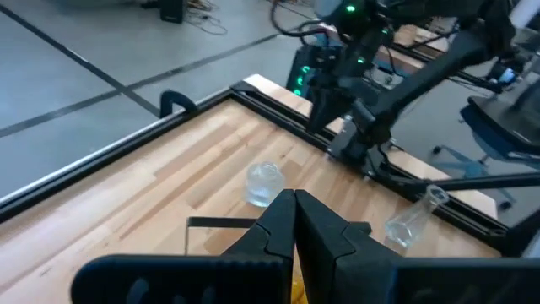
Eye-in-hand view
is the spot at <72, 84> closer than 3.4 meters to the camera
Yes.
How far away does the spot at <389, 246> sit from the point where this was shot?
Around 0.52 meters.
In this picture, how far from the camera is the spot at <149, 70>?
Around 2.43 meters.
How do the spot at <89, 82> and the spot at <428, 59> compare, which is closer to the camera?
The spot at <428, 59>.
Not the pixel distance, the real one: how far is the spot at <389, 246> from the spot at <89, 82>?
Around 2.38 meters.
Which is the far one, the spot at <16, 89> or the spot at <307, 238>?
The spot at <16, 89>.
